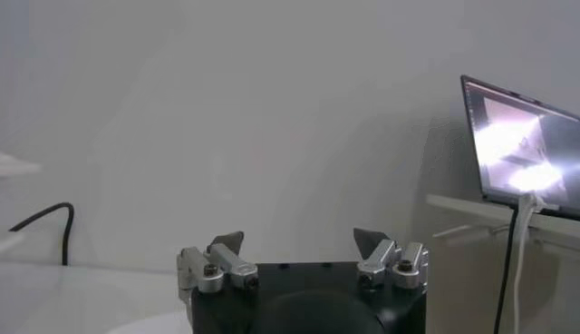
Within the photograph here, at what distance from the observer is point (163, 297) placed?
1.459ft

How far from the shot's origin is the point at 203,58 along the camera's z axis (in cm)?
51.5

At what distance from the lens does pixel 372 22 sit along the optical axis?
58.0cm

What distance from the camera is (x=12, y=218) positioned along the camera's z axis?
470 millimetres

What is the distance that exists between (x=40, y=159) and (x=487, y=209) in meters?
0.700

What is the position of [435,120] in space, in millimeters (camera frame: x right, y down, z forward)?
(310, -113, 644)

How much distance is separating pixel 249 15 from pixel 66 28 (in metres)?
0.288

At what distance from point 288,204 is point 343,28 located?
1.153ft

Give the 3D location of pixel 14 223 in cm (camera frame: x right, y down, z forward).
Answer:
(-44.2, 8.1, 47.1)

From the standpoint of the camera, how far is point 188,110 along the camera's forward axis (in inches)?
20.36

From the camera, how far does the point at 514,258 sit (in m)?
0.381

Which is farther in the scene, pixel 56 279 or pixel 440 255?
pixel 440 255

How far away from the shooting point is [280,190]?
1.866 feet

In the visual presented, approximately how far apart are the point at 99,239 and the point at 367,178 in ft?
1.648

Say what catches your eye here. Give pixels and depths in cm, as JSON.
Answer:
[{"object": "laptop screen", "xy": [521, 154], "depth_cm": 59.8}]

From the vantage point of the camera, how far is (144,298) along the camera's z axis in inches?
17.03

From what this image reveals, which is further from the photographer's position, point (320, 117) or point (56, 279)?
point (320, 117)

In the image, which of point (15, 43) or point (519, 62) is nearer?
point (15, 43)
